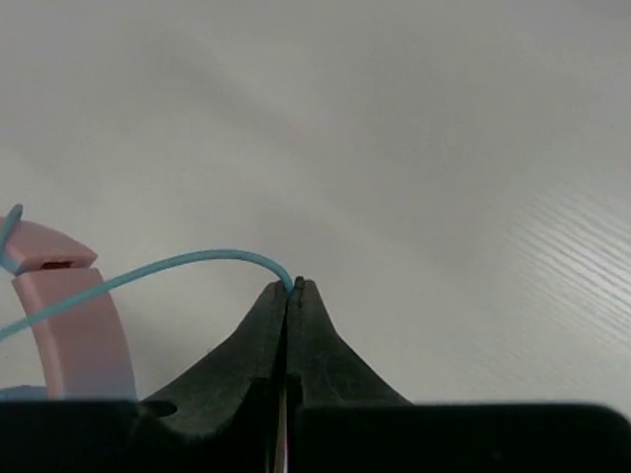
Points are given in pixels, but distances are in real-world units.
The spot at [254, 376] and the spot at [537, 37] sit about 32.3 cm from each other.
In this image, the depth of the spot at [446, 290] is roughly 33.2 cm.
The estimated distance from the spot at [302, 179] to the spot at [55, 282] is 21.6 cm.
